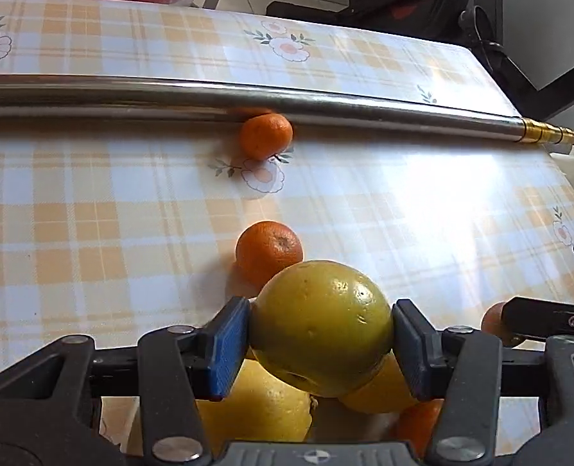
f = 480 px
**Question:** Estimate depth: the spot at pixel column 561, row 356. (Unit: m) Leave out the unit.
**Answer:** 0.083

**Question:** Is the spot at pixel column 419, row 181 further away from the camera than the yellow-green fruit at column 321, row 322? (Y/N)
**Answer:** Y.

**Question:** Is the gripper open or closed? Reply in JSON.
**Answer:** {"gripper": "closed on an object"}

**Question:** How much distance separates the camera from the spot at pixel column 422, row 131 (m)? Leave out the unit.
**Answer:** 0.413

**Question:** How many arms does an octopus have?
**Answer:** An octopus has eight arms.

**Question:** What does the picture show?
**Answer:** A gripper holds a round yellow-green fruit above a table with a checked, floral covering, with orange and yellow fruits and a metal pole nearby.

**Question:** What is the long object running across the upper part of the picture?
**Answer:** It is a shiny metal pole with a gold-coloured section at its right end.

